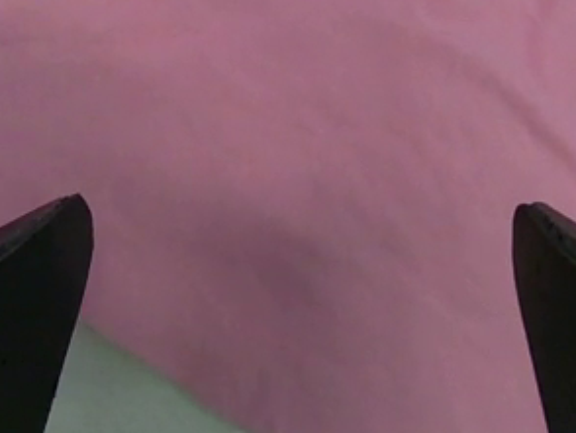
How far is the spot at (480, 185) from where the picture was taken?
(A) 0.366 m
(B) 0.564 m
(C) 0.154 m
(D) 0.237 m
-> (D) 0.237 m
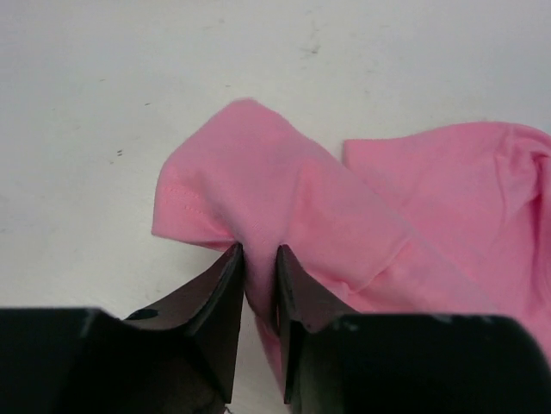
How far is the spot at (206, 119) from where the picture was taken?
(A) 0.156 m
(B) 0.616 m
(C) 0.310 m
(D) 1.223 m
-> (C) 0.310 m
